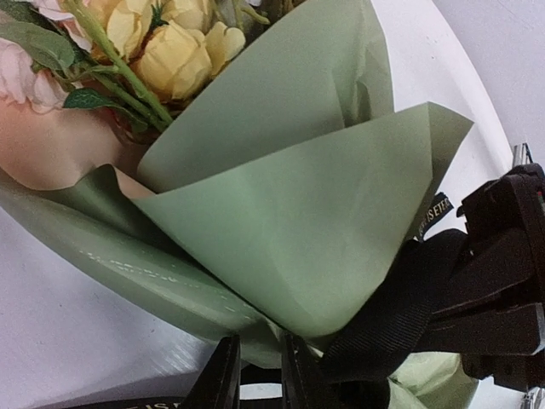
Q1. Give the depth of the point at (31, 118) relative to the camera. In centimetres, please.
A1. 11.7cm

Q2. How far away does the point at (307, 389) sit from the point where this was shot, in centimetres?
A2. 6.1cm

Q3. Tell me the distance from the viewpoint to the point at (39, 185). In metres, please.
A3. 0.119m

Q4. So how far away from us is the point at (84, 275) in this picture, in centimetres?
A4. 12.5cm

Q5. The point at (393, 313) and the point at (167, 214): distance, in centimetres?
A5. 7.9cm

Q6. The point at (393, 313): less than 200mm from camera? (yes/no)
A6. yes

